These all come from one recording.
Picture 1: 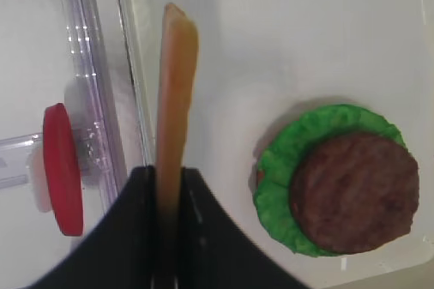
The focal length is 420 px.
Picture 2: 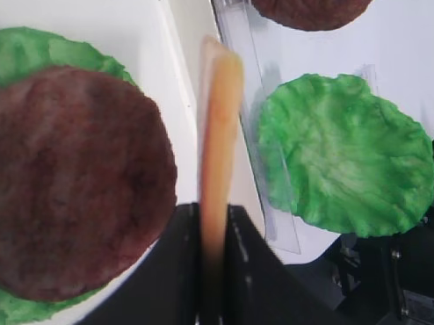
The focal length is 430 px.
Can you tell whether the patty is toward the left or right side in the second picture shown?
left
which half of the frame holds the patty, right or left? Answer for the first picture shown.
right
